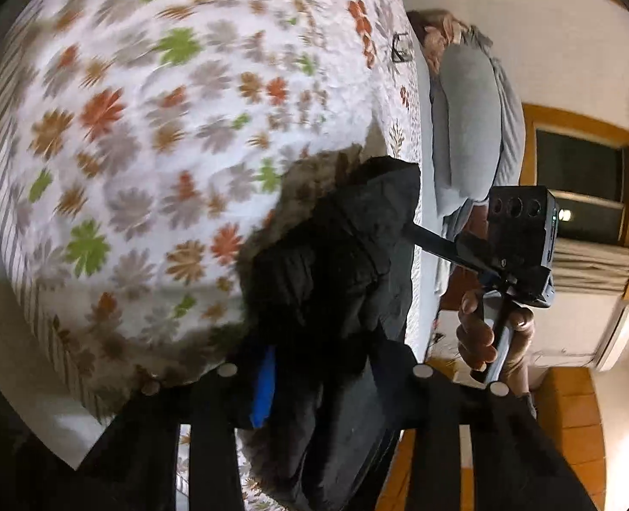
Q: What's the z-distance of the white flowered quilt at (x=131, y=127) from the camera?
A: The white flowered quilt at (x=131, y=127) sits about 5.1 cm away.
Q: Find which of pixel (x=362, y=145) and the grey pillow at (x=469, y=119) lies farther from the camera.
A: The farther one is the grey pillow at (x=469, y=119).
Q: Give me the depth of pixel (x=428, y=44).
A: 109.4 cm.
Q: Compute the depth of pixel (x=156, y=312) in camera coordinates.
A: Estimated at 6.7 cm.
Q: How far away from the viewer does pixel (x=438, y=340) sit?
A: Approximately 224.2 cm.
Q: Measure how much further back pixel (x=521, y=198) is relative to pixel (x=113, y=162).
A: By about 15.0 cm.
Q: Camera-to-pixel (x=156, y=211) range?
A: 6.3 cm.
